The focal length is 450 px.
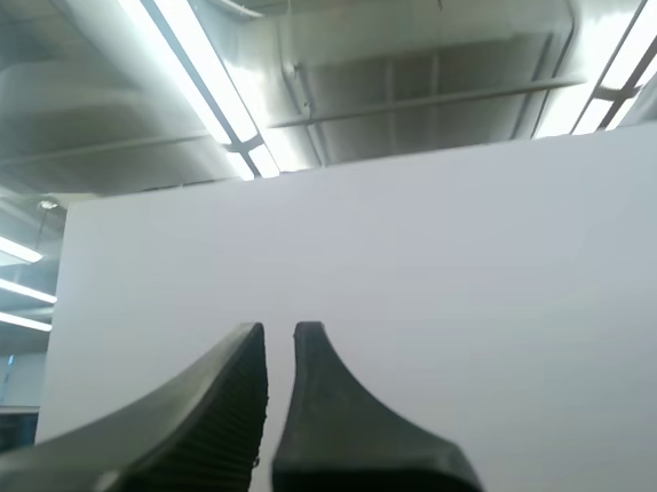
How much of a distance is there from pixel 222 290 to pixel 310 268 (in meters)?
0.12

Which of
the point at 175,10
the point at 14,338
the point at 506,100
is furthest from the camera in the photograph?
the point at 14,338

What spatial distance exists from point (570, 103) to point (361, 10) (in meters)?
1.25

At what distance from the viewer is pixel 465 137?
8.968ft

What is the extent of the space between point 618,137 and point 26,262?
18.207 ft

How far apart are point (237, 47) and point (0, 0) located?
1334 millimetres

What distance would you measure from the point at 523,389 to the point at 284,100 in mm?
2130

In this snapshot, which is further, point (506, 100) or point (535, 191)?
point (506, 100)

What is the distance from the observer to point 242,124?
2.33m

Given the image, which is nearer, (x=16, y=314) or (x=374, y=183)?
(x=374, y=183)

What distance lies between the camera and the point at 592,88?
2.16 metres

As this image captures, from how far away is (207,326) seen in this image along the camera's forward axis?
59.6 cm

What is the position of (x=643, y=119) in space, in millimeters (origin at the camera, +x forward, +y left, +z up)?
(2509, -1816, 730)

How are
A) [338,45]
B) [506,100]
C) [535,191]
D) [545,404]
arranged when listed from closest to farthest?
[545,404]
[535,191]
[338,45]
[506,100]

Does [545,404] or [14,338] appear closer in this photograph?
[545,404]

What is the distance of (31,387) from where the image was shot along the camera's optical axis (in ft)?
16.75

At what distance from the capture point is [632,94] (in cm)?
205.0

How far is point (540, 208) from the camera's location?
22.44 inches

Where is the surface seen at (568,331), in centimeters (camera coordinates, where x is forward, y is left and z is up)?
(51.4, -27.9, -9.9)

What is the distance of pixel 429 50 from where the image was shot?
202.5 cm

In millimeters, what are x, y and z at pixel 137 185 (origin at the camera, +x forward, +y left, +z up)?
(3212, 1380, 437)

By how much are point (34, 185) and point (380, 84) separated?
2.57 m

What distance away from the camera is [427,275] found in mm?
569
